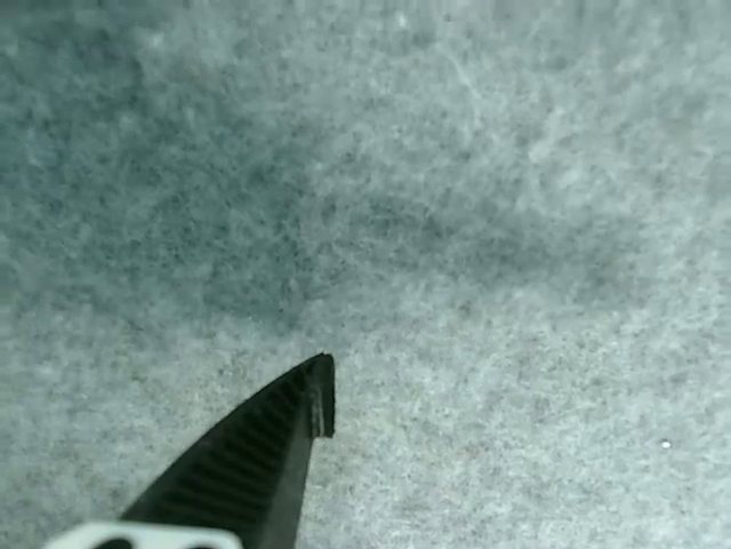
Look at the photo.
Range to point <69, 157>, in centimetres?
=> 11.9 cm
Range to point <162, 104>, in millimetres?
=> 116 mm
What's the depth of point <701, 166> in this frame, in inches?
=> 4.8 in
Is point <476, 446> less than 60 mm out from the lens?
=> no
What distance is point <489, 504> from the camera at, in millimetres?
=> 148 mm
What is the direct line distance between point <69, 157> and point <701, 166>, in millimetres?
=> 148 mm
